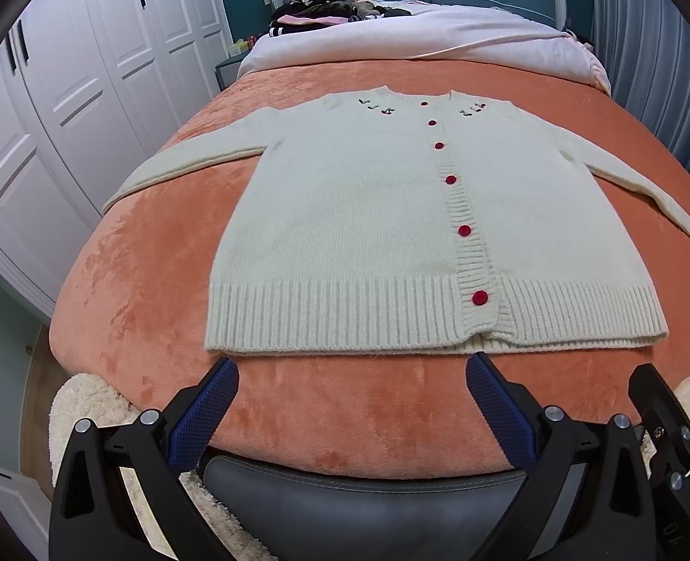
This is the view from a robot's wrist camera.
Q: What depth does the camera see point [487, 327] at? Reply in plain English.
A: Its depth is about 18.9 centimetres.
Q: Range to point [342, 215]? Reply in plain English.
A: Roughly 28.1 centimetres.
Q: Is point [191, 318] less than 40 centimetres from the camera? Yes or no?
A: Yes
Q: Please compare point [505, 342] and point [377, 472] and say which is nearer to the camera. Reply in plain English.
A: Point [377, 472] is closer.
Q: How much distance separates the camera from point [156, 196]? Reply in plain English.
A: It's about 37.4 centimetres away.
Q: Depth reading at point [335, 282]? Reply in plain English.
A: It's about 23.6 centimetres away.
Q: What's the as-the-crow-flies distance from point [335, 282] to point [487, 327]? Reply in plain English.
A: Best guess: 12.8 centimetres.
